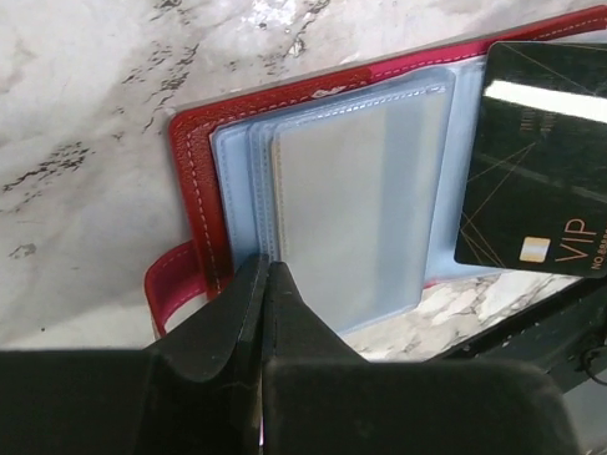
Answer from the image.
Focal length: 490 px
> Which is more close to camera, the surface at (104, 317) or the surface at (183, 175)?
the surface at (183, 175)
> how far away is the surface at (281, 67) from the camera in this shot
12.6 cm
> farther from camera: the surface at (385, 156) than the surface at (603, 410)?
no
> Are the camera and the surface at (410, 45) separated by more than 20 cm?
no
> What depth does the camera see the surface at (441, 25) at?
14.2 cm
